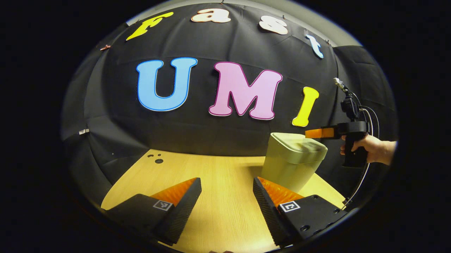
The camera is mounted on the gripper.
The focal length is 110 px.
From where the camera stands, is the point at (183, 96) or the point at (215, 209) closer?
point at (215, 209)
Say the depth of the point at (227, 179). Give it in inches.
19.6
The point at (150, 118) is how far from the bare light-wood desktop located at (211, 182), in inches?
19.0
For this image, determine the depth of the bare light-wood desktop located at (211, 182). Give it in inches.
18.2
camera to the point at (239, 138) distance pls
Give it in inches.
24.6
